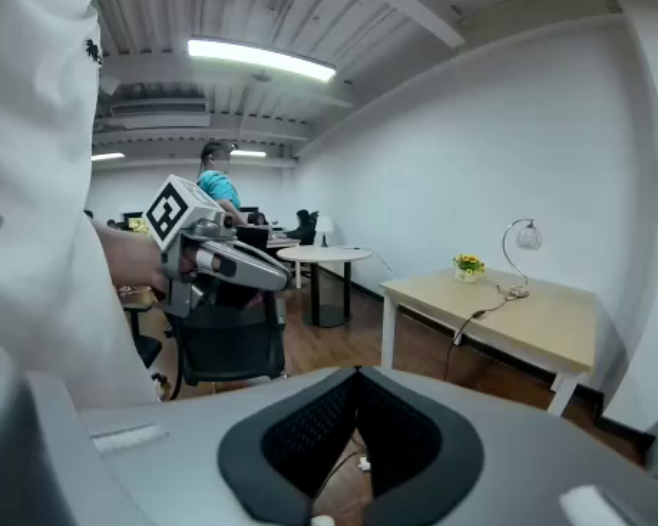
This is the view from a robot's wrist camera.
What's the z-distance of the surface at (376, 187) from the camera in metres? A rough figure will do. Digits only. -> 2.6
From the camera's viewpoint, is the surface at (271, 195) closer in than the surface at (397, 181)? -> Nope.
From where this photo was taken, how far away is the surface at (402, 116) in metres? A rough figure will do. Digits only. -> 2.0
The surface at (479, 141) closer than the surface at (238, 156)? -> Yep.
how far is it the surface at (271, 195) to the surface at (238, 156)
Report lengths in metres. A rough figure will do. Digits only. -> 1.2
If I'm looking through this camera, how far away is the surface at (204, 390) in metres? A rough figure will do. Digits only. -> 1.3
